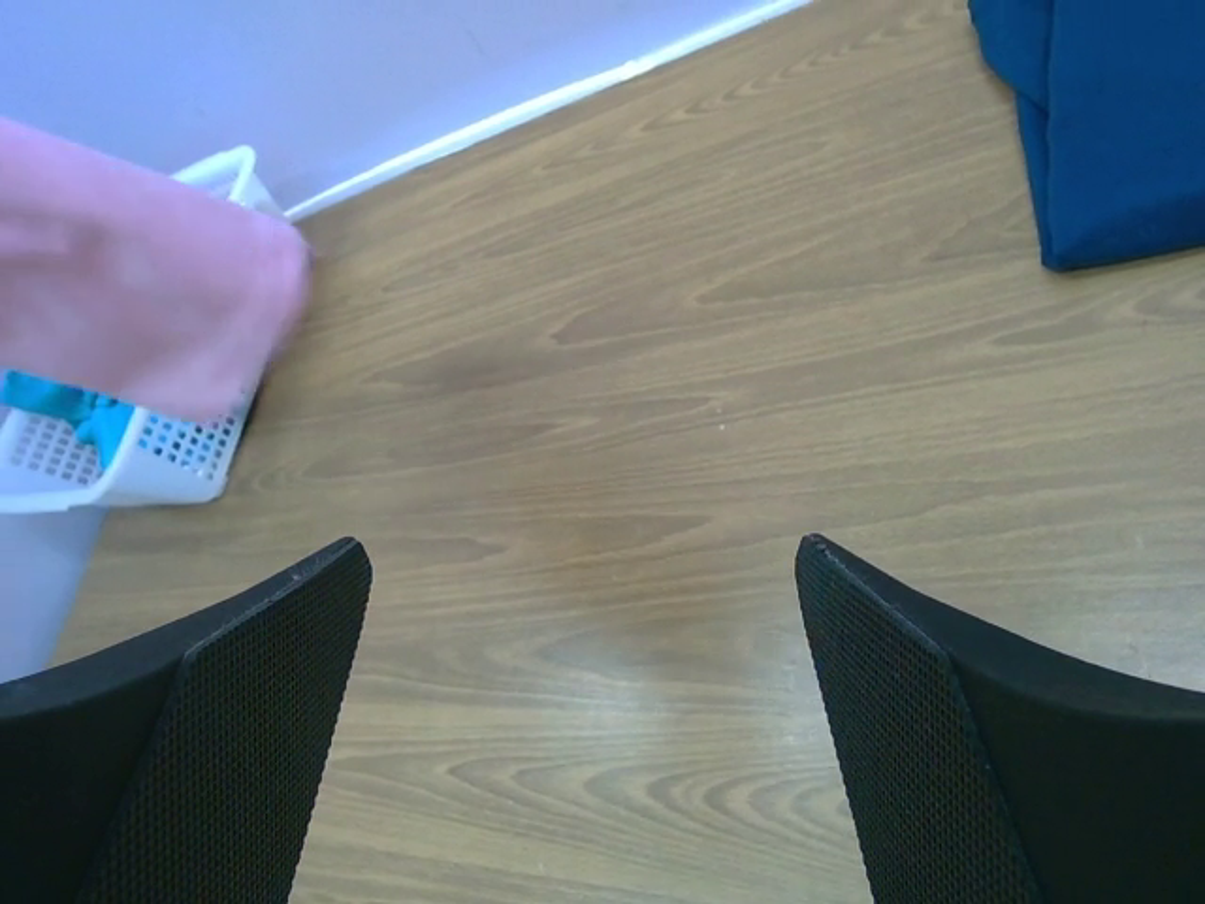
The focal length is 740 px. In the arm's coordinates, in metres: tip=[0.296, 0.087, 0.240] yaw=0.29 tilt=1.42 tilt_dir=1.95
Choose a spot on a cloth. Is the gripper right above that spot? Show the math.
Cloth: pixel (1106, 74)
Going straight down, the gripper lands at: (857, 722)
Error right in the picture ≈ 0.172 m
Error up in the picture ≈ 0.266 m
Picture right, in the arm's axes = (cos(yaw), sin(yaw)) = (cos(0.29), sin(0.29)) = (0.958, 0.286)
Picture up, in the arm's axes = (-sin(yaw), cos(yaw)) = (-0.286, 0.958)
Move = error right × picture right + error up × picture up = 0.172 × (0.958, 0.286) + 0.266 × (-0.286, 0.958) = (0.089, 0.304) m
Target = tip + move = (0.296, 0.087) + (0.089, 0.304) = (0.385, 0.391) m
Distance to move = √(0.089² + 0.304²) = 0.317 m
Lined up (within 0.02 m)? 0.317 ≥ 0.02, so no
